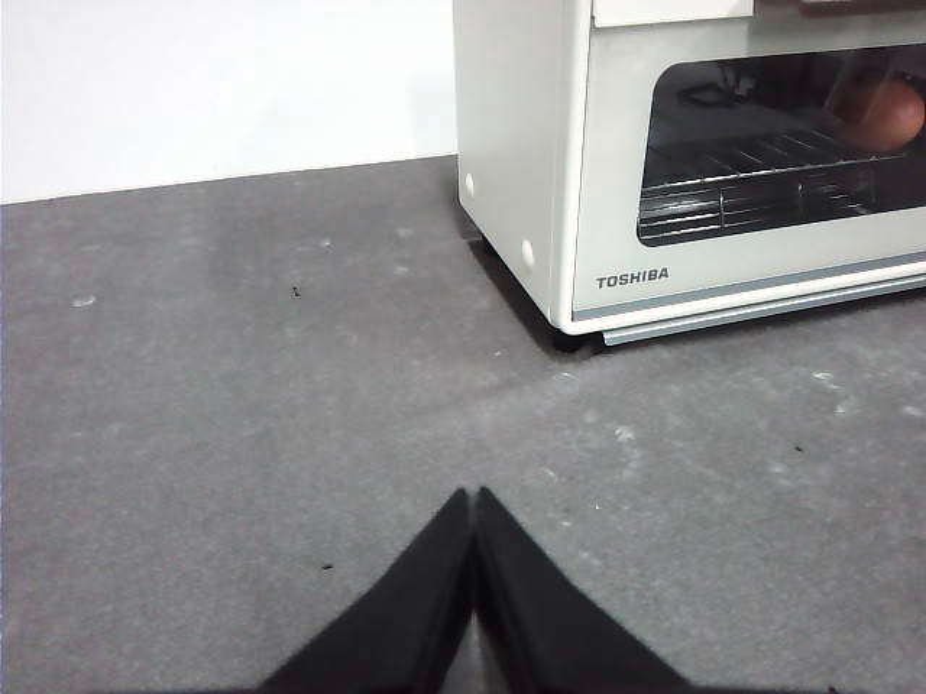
side shift to align with the egg: right by 0.210 m
fingers to the egg forward along the tool axis: 0.256 m
wrist cam up-down from the gripper's centerline to the egg: up by 0.065 m
